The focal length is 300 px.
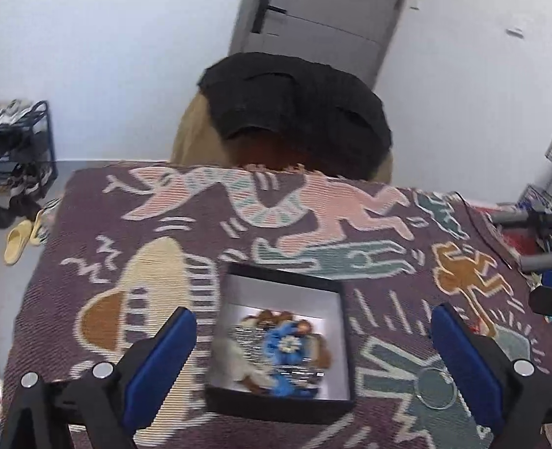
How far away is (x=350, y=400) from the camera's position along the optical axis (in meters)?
0.173

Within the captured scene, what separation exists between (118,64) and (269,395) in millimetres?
1652

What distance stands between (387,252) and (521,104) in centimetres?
91.3

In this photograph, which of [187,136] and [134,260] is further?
[187,136]

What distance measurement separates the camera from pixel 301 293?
0.270m

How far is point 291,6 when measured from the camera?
1.260 metres

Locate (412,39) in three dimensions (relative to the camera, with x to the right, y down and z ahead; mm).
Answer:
(701, -1006, 1278)

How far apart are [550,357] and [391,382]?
0.300 meters

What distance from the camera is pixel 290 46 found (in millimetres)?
1415

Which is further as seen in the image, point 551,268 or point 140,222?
point 551,268

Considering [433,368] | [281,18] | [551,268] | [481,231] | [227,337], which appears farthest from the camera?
[281,18]

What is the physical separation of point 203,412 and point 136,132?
1664mm

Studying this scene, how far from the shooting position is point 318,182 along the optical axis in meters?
0.477

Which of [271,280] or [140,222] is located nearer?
[271,280]

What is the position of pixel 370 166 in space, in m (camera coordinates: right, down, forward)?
(0.220, -0.136, 0.676)

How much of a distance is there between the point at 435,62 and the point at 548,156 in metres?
0.827

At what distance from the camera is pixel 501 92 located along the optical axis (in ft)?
2.696

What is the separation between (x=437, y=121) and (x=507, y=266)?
972 millimetres

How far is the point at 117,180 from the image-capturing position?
0.386 m

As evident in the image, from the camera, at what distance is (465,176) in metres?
1.040

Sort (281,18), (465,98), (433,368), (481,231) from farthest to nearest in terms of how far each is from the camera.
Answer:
(281,18), (465,98), (481,231), (433,368)

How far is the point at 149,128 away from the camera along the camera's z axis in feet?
5.052

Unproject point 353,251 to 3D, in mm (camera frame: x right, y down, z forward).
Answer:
(104, 36, 395)
